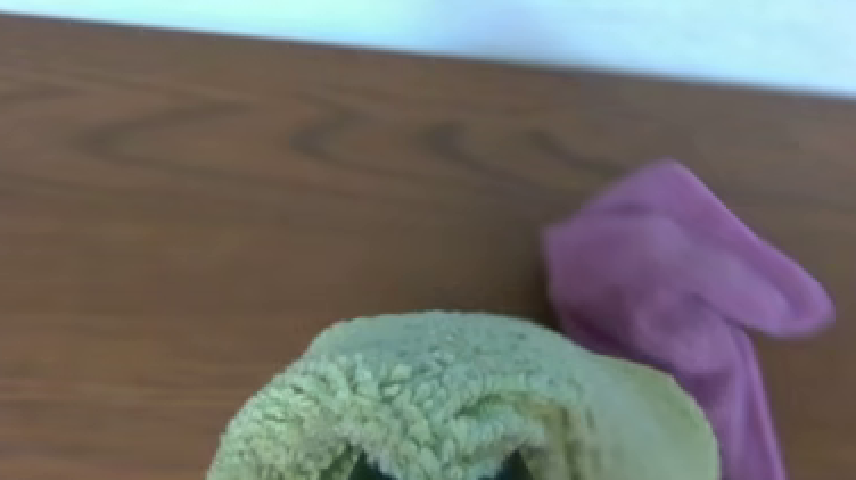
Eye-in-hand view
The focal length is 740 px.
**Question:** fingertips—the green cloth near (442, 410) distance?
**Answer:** The straight-line distance between the gripper tips and the green cloth near (442, 410) is 1.7cm.

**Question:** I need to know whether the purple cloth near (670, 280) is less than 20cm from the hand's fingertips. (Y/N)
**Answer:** N

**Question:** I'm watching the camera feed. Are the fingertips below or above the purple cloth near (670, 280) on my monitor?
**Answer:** In the picture, the fingertips are below the purple cloth near (670, 280).

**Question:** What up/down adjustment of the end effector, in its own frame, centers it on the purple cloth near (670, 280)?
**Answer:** The TCP, moving up or down in the gripper's frame to center on the purple cloth near (670, 280), needs to go 16.5cm down.

